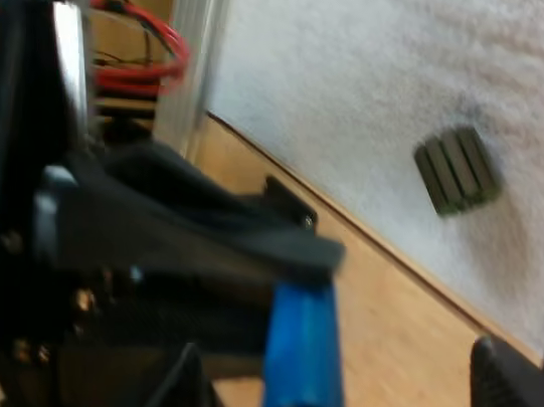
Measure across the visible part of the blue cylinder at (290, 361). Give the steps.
True span ≈ 1.7 cm
Opposite edges: (263, 361), (340, 361)
Span in pixels = 340 - 263 = 77 px
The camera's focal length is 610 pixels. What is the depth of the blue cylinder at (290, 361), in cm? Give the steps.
Distance = focal length × true span / span in pixels = 610 × 1.7 / 77 = 13.5 cm
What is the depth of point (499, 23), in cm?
35.7
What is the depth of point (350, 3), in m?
0.46
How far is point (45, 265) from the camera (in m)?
0.17
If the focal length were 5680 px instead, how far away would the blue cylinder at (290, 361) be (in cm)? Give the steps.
Distance = focal length × true span / span in pixels = 5680 × 1.7 / 77 = 125.4 cm
